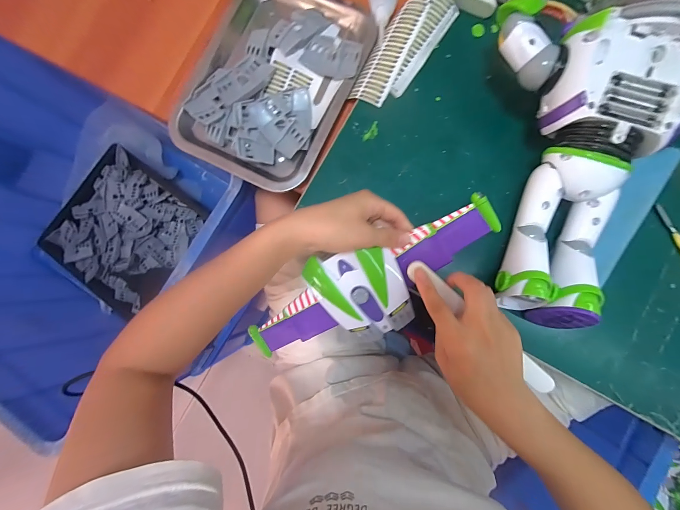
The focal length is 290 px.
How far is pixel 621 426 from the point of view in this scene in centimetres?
38.9

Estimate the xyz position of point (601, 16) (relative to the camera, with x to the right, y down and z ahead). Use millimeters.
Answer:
(211, -193, 237)

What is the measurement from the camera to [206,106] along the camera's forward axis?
35.7 centimetres

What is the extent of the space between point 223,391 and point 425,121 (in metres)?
1.034

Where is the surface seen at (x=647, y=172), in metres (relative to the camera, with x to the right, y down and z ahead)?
(0.340, -0.091, 0.323)

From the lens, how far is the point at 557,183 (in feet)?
0.907

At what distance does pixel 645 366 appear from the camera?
0.986ft

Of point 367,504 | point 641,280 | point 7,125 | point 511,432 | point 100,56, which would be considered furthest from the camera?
point 7,125

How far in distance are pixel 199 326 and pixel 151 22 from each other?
41.9cm

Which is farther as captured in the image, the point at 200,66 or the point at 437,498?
the point at 200,66

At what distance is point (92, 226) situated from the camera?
0.698 meters

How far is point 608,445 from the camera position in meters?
0.398

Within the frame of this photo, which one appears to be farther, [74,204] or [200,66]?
[74,204]

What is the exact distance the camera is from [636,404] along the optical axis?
0.296 metres

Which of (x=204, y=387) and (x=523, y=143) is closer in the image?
(x=523, y=143)

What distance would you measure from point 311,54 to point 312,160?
139mm

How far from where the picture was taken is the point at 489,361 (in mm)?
244

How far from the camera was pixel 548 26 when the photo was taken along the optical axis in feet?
1.150

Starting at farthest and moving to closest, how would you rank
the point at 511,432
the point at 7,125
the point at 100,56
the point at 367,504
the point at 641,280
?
the point at 7,125 > the point at 100,56 > the point at 641,280 > the point at 511,432 > the point at 367,504

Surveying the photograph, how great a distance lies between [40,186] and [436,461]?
39.38 inches

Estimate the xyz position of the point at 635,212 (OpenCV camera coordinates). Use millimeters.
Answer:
(318, -46, 315)

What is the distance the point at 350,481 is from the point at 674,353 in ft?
1.160

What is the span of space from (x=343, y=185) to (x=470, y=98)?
17.9cm
